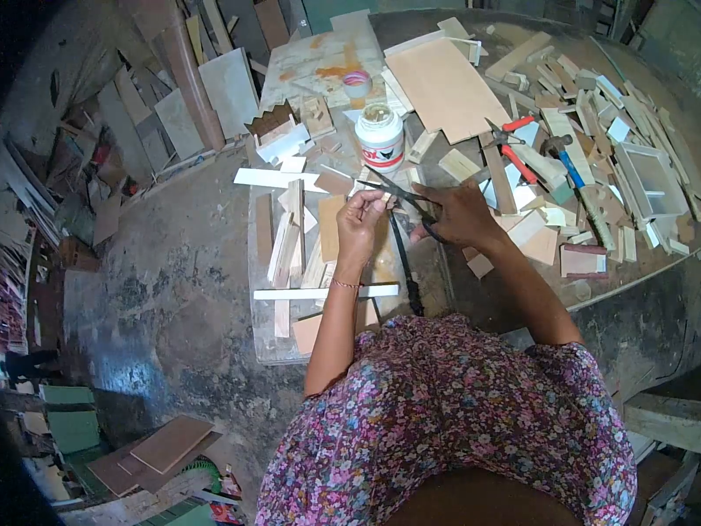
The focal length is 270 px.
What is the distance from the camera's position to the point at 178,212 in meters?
2.084

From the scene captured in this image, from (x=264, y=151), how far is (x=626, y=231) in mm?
928

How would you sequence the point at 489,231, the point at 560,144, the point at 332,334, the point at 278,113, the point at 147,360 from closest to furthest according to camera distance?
the point at 489,231
the point at 332,334
the point at 560,144
the point at 278,113
the point at 147,360

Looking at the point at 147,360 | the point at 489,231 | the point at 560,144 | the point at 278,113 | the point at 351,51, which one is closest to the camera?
the point at 489,231

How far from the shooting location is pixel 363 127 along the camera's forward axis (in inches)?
18.72

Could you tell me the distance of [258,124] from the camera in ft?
2.073

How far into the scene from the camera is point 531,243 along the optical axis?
0.428 meters

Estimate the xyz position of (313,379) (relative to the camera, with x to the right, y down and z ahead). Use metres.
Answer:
(-0.056, 0.163, 0.354)

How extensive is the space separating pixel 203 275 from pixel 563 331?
203.5cm

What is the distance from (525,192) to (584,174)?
18.6 centimetres

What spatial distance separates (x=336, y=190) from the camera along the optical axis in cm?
62.1

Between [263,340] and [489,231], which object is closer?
[489,231]

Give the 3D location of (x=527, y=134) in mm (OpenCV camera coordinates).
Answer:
(401, -304, 471)

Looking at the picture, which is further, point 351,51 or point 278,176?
point 351,51

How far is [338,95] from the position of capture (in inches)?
27.98

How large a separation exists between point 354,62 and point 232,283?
1474 millimetres

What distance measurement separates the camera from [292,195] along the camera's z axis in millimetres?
597

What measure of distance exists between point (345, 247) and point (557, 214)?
44.4 centimetres

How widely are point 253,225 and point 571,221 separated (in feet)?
2.443

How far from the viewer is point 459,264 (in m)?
0.461

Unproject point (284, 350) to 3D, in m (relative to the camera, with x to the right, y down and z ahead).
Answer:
(-0.148, 0.190, 0.555)

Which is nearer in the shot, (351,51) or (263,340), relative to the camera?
(263,340)

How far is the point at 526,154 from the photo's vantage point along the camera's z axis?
0.426 meters
